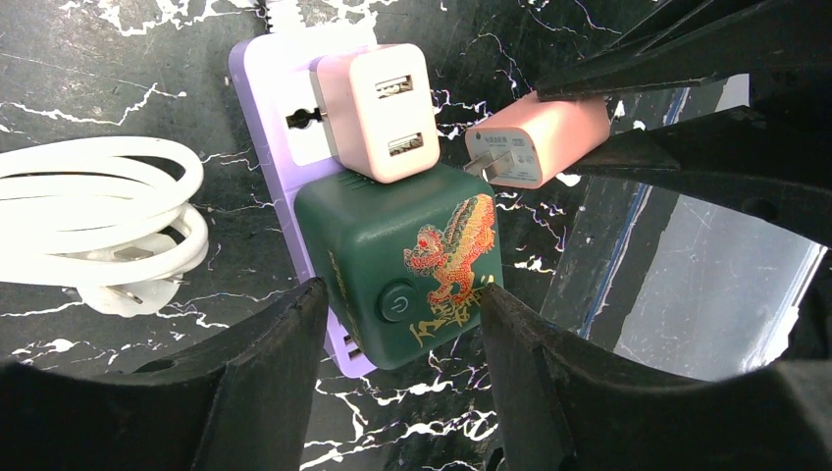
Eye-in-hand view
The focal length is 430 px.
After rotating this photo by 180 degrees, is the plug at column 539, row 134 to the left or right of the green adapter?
left
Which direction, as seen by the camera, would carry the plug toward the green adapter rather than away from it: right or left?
left
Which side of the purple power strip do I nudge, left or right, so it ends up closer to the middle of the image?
left
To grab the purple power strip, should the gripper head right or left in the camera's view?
left
